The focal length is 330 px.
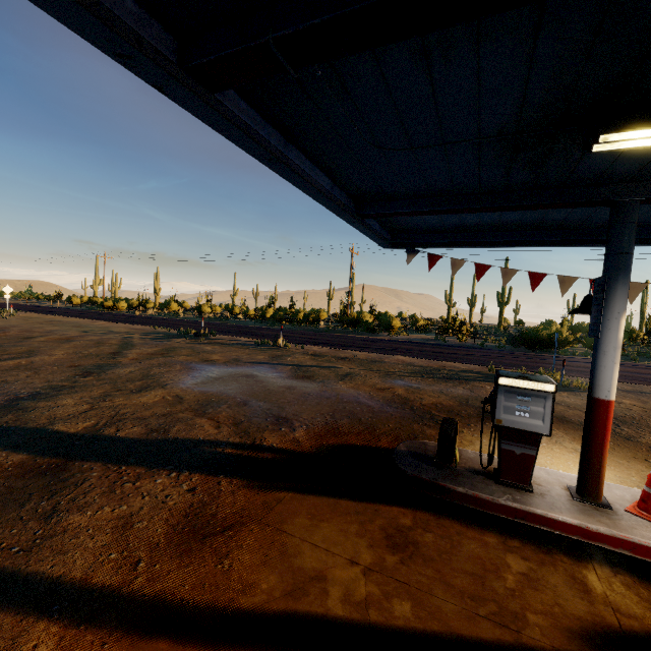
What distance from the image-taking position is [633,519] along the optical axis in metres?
3.96

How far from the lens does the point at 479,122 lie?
3000 mm

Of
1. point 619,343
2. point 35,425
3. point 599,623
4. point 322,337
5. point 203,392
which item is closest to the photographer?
point 599,623

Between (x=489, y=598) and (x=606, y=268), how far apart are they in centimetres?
404

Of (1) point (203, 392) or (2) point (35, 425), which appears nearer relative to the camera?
(2) point (35, 425)

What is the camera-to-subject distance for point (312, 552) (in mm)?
3365

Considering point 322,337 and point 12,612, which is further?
point 322,337

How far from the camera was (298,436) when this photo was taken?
245 inches

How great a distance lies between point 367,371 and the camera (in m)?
12.4

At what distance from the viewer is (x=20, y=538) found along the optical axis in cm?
325

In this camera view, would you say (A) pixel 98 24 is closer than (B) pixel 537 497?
Yes

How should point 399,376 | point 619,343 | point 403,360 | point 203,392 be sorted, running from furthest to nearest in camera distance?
1. point 403,360
2. point 399,376
3. point 203,392
4. point 619,343

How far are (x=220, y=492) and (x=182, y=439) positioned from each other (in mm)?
1794

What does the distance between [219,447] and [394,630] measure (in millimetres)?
3794

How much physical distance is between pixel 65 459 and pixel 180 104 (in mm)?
5137

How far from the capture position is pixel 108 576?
9.59 feet

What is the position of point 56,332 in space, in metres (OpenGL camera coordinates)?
(-16.08, -0.40, -19.45)

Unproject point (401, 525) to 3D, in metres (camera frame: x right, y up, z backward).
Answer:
(0.90, -2.37, -3.85)

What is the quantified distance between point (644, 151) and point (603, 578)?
4317 millimetres

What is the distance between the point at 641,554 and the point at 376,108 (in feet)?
17.8

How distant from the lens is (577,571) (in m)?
3.33

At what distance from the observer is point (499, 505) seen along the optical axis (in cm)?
417

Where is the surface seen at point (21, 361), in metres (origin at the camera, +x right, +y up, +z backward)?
(-10.47, -1.25, -11.23)
